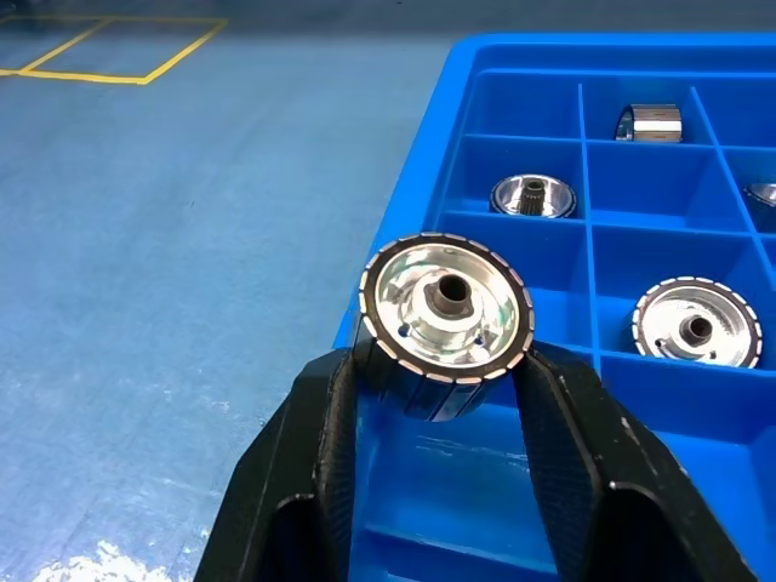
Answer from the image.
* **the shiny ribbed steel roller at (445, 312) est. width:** 35 mm
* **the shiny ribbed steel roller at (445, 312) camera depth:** 97 mm
